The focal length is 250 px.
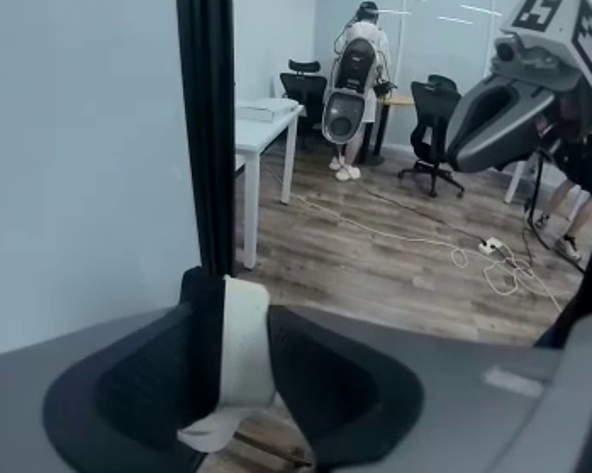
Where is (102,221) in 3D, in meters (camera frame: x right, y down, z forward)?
(-0.079, -0.003, 0.087)

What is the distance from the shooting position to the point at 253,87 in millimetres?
2035

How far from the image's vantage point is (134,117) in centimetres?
8.7

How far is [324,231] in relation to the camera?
1.868 meters

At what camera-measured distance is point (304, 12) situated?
251.9 centimetres

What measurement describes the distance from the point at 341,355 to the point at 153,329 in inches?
2.48

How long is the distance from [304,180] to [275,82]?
1.158m

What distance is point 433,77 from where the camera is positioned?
6.725 feet

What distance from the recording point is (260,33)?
1.846 meters

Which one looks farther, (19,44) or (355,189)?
(355,189)

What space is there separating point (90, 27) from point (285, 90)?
120.30 inches

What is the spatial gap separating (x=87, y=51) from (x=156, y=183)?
74 millimetres

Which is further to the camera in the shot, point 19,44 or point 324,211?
point 324,211

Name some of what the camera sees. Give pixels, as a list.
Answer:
- standing person (358, 97)

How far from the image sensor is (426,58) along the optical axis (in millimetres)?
2597

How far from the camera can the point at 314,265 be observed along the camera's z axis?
63.57 inches

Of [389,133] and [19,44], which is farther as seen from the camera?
[389,133]

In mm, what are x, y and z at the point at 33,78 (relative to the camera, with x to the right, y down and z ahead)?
(-74, -43, 39)
